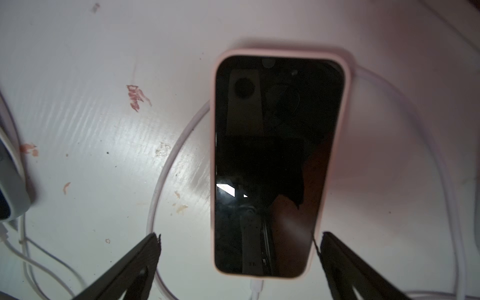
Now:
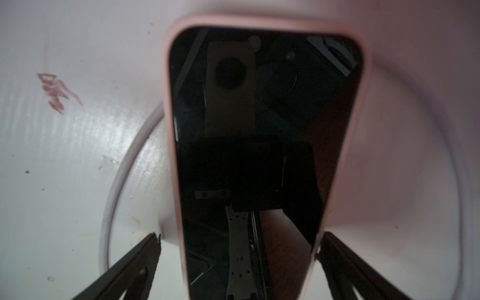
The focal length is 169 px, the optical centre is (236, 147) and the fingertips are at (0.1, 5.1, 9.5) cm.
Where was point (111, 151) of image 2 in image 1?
[167, 138]
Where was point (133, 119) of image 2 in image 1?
[184, 116]
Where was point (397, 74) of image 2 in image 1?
[379, 84]
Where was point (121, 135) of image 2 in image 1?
[174, 127]
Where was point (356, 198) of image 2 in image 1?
[352, 179]
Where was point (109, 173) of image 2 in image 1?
[163, 155]
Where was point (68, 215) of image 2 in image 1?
[130, 187]
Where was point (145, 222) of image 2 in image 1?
[183, 196]
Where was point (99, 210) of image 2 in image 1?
[152, 184]
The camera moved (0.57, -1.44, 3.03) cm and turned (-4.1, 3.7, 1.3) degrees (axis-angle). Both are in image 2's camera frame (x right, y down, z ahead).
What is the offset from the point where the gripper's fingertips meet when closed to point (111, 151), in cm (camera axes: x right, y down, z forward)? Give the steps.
In image 1: (167, 138)
Lens distortion: small
Without the rotation = (167, 138) rotated by (4.1, -3.7, -1.3) degrees = (153, 127)
Parallax in x = 153 - 111 = 42 px
Pixels from centre = 153 - 236 = -83 px
Depth = (focal length * move right - pixels from centre * move ahead) / parallax = (169 * 0.57 - (-83) * 3.03) / 42 = (96.33 - (-251.49)) / 42 = 347.82 / 42 = 8.3 cm
Right of the camera = (x - centre x) * depth / focal length = (111 - 236) * 8.3 / 169 = -6.1 cm
Down from the camera = (y - centre y) * depth / focal length = (151 - 147) * 8.3 / 169 = 0.2 cm
From the fingertips = (right, down, depth) - fingertips = (-6.1, 0.2, 8.3) - (0.1, 5.1, 9.5) = (-6.2, -4.9, -1.2) cm
Would closing now pinch that exact spot? no
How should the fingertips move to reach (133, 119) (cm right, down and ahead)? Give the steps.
In image 1: (184, 116)
Lens distortion: small
Without the rotation = (184, 116) rotated by (4.1, -3.7, -1.3) degrees = (170, 104)
Parallax in x = 170 - 133 = 37 px
Pixels from centre = 170 - 236 = -66 px
Depth = (focal length * move right - pixels from centre * move ahead) / parallax = (169 * 0.57 - (-66) * 3.03) / 37 = (96.33 - (-199.98)) / 37 = 296.31 / 37 = 8.0 cm
Right of the camera = (x - centre x) * depth / focal length = (133 - 236) * 8.0 / 169 = -4.9 cm
Down from the camera = (y - centre y) * depth / focal length = (119 - 147) * 8.0 / 169 = -1.3 cm
From the fingertips = (right, down, depth) - fingertips = (-4.9, -1.3, 8.0) - (0.1, 5.1, 9.5) = (-5.0, -6.4, -1.5) cm
Would closing now pinch that exact spot? no
